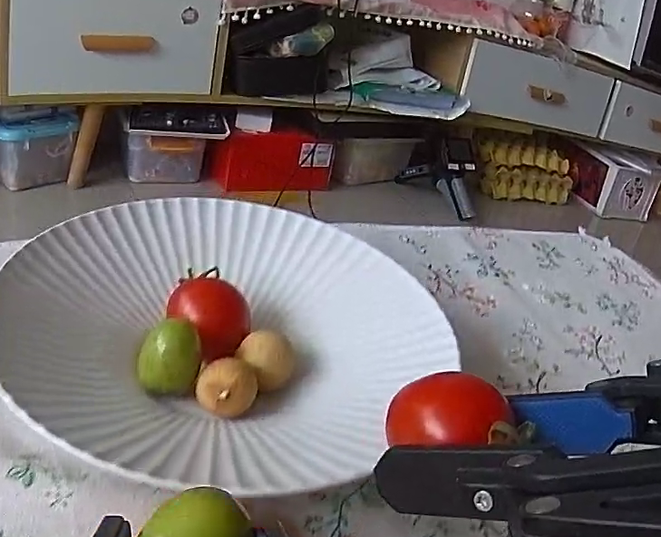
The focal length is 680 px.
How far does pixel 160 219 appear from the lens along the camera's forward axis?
35.9 cm

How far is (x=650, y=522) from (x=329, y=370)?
0.22 meters

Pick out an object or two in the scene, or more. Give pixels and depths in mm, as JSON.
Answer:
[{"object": "red tomato", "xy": [208, 313], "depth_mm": 300}, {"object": "green fruit", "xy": [168, 354], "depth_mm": 273}]

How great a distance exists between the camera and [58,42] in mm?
1015

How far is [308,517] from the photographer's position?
25.3 cm

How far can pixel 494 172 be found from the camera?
1.59m

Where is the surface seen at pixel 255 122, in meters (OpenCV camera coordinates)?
(-0.136, -0.282, 1.273)

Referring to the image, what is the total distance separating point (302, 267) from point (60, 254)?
12.6 cm

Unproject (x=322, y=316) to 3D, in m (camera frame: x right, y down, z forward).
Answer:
(-0.004, 0.024, 0.343)

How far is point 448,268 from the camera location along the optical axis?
18.74 inches

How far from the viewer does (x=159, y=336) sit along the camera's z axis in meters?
0.28

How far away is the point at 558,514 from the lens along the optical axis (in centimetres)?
10.9

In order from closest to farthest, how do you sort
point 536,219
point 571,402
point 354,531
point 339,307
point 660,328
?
point 571,402
point 354,531
point 339,307
point 660,328
point 536,219

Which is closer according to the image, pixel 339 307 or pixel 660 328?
pixel 339 307

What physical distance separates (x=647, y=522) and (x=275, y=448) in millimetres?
173

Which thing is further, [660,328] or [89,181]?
[89,181]

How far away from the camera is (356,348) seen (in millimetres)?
322

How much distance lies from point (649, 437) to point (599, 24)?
1712mm
